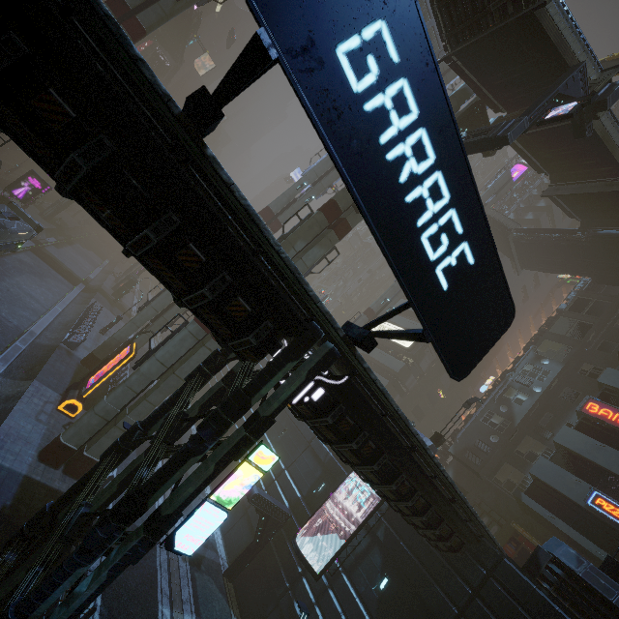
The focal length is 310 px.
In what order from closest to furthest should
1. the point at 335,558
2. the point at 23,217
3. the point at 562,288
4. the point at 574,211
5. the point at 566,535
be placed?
the point at 335,558, the point at 566,535, the point at 23,217, the point at 574,211, the point at 562,288

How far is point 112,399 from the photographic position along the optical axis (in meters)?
14.8

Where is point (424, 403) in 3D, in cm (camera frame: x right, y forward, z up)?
(1537, 4150, -1264)

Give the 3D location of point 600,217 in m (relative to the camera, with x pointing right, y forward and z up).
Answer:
(24.37, 25.95, 7.75)

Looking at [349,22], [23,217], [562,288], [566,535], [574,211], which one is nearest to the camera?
[349,22]

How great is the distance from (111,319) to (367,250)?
48.5 metres

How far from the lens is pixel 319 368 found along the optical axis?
794cm

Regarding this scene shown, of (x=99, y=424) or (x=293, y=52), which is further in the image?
(x=99, y=424)

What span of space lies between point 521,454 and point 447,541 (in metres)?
18.4

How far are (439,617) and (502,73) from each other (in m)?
26.8

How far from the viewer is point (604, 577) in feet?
37.8

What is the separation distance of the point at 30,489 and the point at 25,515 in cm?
123

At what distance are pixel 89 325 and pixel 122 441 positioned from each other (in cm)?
2317

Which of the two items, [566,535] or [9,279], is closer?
[566,535]

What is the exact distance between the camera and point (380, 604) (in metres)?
13.9

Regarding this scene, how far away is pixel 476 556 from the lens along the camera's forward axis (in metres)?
13.2

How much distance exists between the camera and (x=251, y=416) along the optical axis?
766 cm

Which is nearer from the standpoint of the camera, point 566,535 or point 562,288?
point 566,535

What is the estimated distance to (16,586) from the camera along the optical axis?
8344mm

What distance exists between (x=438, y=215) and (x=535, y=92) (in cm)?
2061

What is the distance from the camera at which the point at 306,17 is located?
3.28 m

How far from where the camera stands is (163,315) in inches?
981

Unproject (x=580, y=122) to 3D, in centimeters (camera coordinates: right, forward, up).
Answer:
(1424, 1625, 983)
